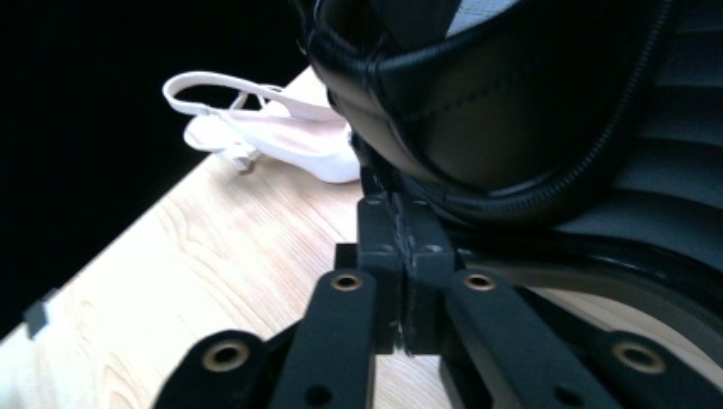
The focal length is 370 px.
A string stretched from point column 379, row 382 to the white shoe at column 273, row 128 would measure 23.4 cm.
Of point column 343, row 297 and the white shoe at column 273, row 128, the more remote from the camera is the white shoe at column 273, row 128.
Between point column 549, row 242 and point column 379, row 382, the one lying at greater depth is point column 379, row 382.
